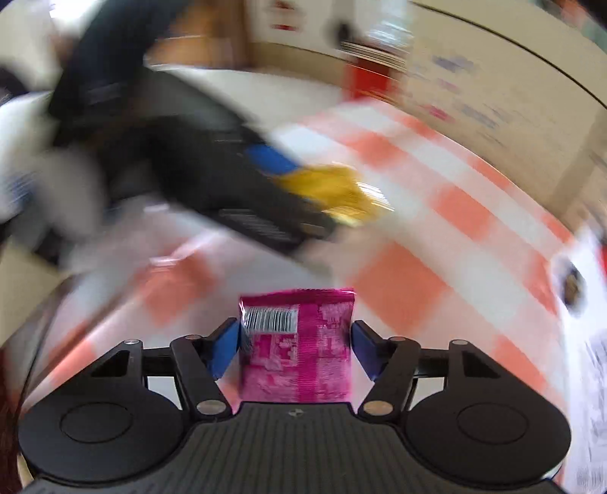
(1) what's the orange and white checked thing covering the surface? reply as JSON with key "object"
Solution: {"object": "tablecloth"}
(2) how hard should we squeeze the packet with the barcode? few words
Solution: Gently, to avoid crushing the contents.
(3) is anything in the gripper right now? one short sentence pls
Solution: Yes, it has a small, shiny packet between its blue-padded fingers.
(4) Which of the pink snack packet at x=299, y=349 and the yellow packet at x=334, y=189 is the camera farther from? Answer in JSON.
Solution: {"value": "yellow packet"}
